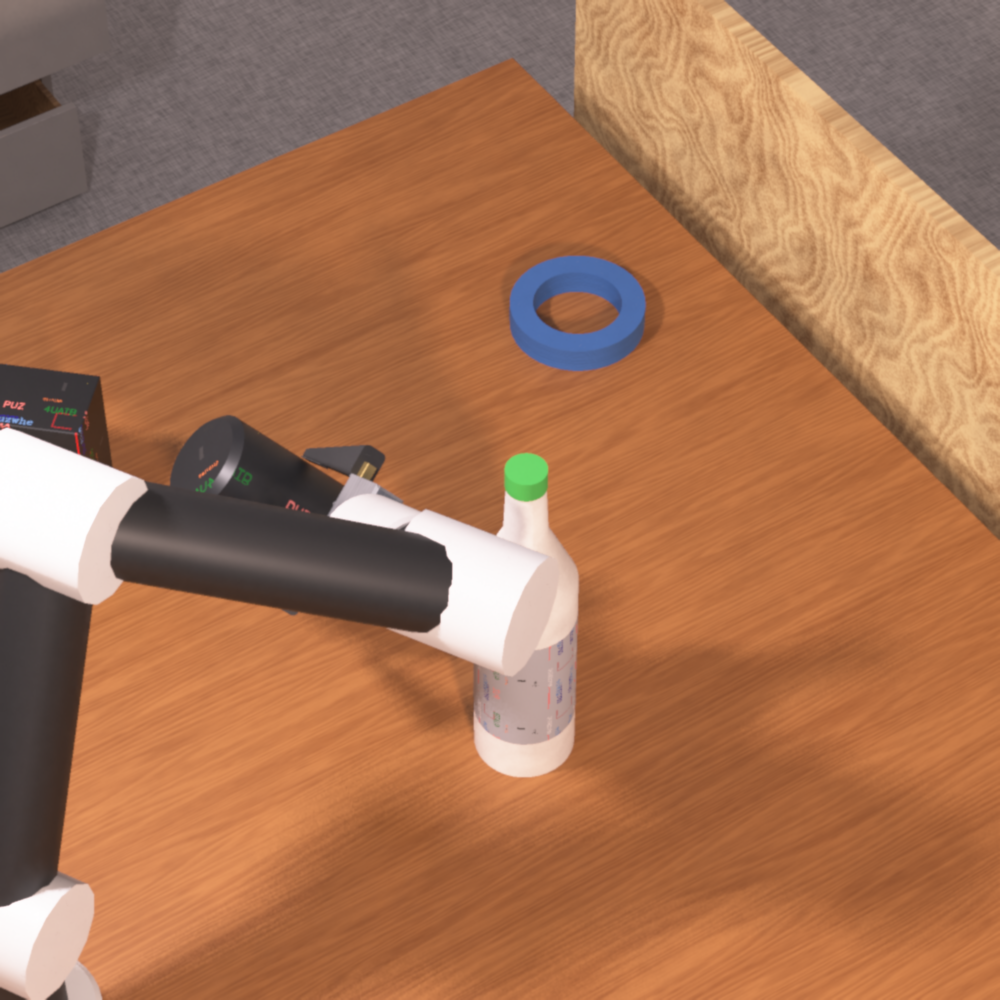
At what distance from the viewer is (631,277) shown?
2.652 metres

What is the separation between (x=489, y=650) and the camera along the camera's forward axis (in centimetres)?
199.5

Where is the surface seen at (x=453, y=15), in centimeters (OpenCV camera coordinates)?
(-6.5, -67.5, 430.6)

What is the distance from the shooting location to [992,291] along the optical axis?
248.9 centimetres

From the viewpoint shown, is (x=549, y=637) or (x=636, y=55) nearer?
(x=549, y=637)

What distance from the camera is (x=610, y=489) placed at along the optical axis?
2.520m

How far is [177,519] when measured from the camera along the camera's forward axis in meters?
1.923

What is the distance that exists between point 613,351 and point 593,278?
0.282ft

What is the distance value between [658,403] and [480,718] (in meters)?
0.401

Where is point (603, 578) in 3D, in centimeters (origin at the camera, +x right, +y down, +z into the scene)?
(8.2, 6.2, 245.7)

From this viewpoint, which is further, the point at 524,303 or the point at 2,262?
the point at 2,262

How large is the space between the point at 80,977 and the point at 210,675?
1.013 ft

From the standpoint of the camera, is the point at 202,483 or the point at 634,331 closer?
the point at 202,483

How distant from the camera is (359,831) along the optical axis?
229.2 cm

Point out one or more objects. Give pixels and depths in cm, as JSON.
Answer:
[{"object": "bottle", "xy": [545, 689], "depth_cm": 225.1}]

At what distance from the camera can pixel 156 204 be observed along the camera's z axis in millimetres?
4047

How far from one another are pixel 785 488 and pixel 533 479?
452 mm

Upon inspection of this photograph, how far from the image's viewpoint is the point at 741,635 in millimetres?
2417
